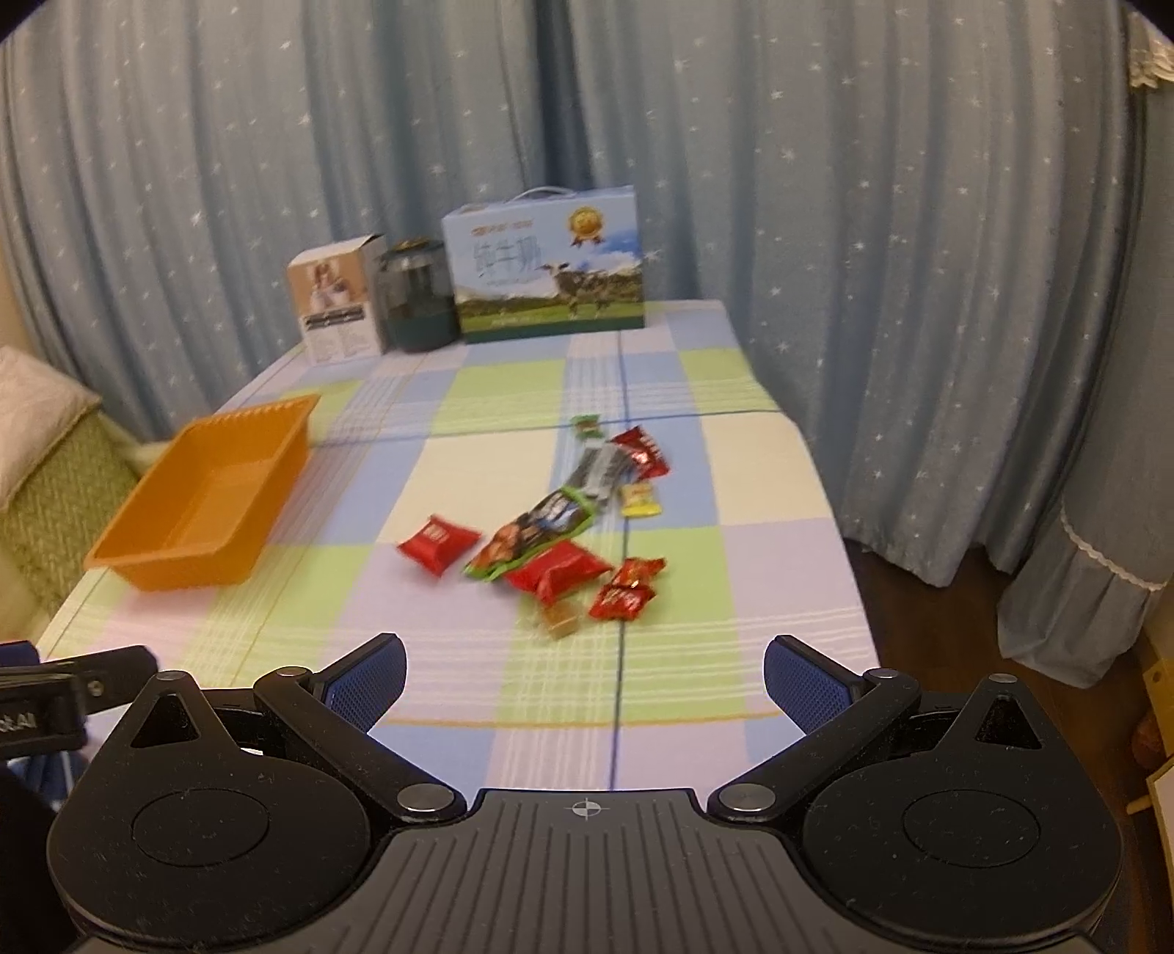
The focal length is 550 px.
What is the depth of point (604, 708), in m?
0.31
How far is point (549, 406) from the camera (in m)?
0.61
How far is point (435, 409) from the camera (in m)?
0.63
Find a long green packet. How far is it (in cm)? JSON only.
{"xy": [536, 533], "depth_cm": 42.0}
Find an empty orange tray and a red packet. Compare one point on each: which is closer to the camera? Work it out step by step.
Empty orange tray: pixel (210, 492), depth ≈ 54.9 cm
Red packet: pixel (439, 545), depth ≈ 40.9 cm
Depths: 40.9 < 54.9
Closer to the camera: red packet
